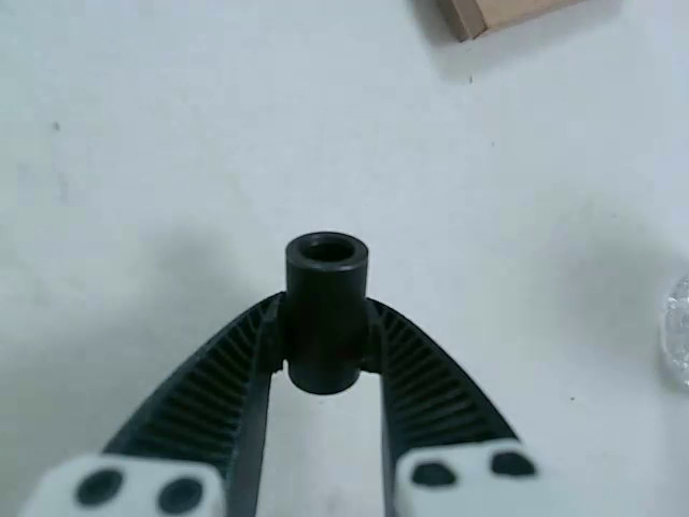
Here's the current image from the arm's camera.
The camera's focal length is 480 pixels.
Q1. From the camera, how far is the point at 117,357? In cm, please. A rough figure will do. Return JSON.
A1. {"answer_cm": 13}

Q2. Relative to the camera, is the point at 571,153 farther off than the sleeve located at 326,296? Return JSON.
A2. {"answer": true}

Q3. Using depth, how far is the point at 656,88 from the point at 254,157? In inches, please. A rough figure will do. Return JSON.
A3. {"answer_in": 9}

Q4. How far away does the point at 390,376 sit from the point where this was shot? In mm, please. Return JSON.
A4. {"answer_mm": 103}

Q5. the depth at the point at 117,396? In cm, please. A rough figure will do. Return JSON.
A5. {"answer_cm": 13}

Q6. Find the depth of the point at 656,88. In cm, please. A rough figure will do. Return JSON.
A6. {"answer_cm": 25}

